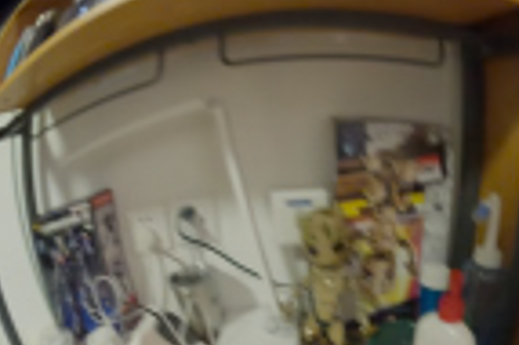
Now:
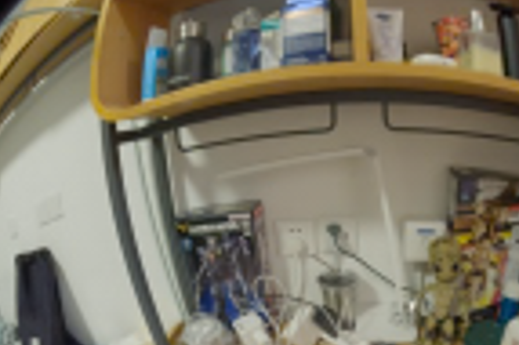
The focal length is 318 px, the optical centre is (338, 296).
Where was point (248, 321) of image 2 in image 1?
[101, 334]
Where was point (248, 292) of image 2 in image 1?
[98, 300]
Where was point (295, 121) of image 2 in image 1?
[143, 88]
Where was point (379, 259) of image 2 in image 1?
[249, 248]
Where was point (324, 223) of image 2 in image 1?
[176, 207]
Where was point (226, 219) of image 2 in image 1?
[69, 213]
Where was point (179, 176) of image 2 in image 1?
[44, 172]
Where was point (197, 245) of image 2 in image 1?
[49, 246]
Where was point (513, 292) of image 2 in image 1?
[434, 279]
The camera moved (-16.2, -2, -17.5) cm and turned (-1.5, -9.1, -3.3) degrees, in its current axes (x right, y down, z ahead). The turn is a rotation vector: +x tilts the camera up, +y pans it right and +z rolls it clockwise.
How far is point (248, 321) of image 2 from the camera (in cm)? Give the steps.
In image 1: (101, 334)
Lens distortion: too large to triangulate
Depth by eye ≈ 70.4 cm
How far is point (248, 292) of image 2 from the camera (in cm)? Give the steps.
In image 1: (98, 300)
Lens distortion: too large to triangulate
Depth by eye ≈ 71.1 cm
